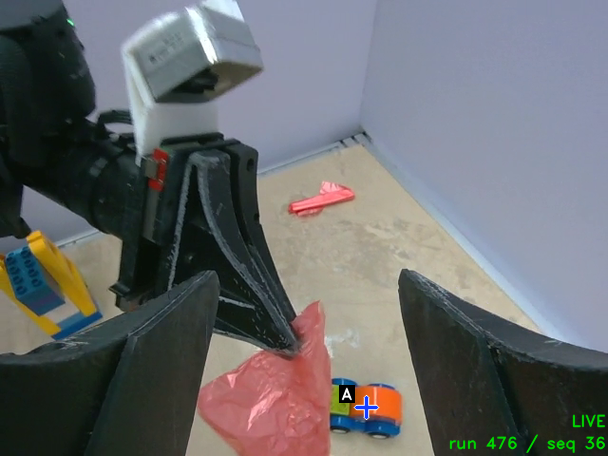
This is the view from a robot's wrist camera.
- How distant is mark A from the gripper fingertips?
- 33.4 centimetres.
